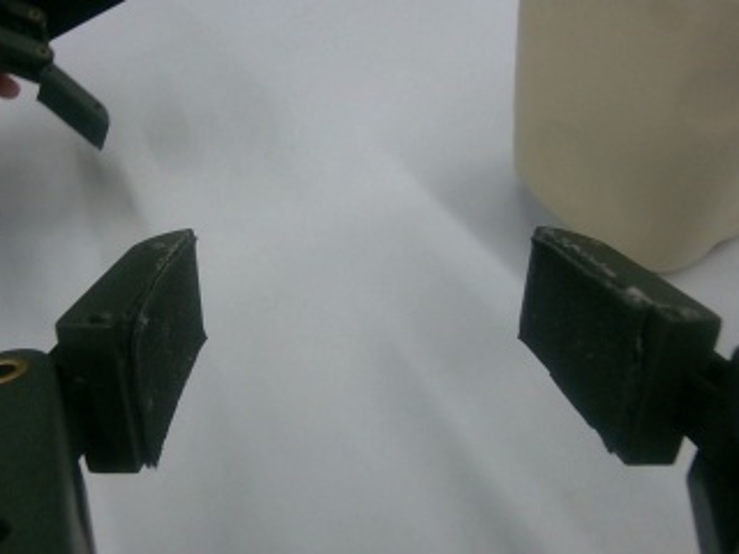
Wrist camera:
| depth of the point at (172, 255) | 8.9 centimetres |
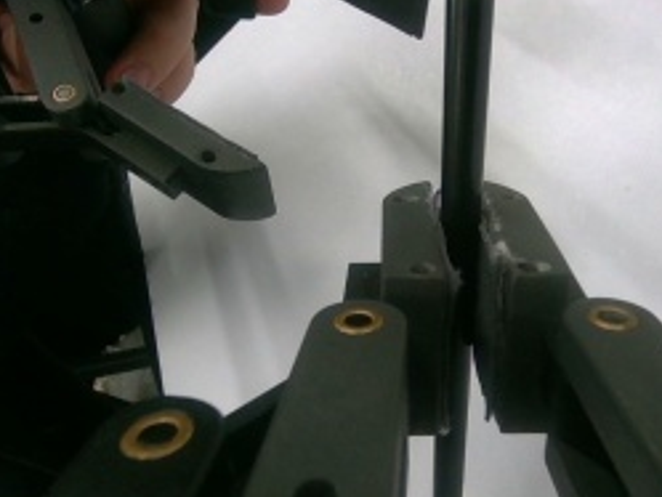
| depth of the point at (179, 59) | 21.1 centimetres |
